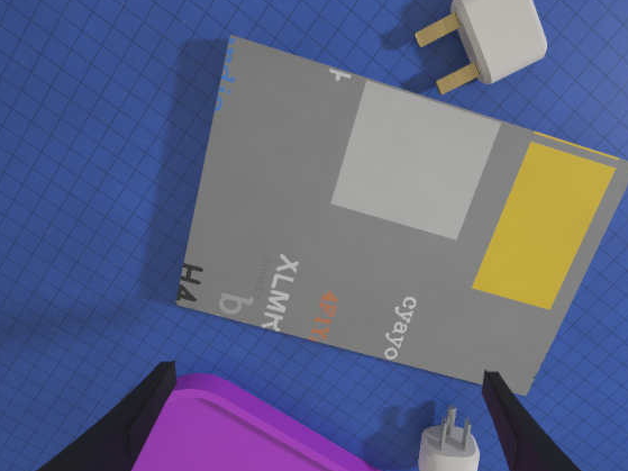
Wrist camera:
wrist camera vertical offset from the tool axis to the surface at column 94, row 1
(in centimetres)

12.3 up

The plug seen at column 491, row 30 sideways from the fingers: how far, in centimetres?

6.4 to the right

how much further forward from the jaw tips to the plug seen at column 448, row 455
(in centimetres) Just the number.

7.3

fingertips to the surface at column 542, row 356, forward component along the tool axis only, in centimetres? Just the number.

8.3

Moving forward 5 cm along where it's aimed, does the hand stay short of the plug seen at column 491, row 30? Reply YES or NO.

YES.

